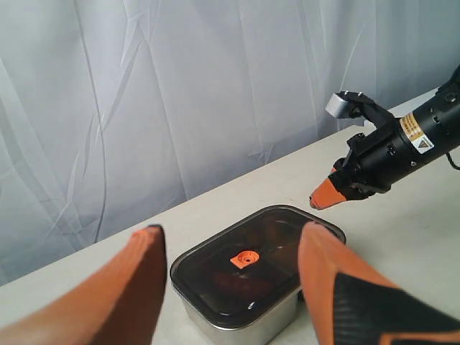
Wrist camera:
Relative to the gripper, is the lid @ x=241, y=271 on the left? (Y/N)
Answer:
N
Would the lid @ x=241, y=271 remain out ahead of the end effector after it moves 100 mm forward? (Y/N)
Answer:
Y
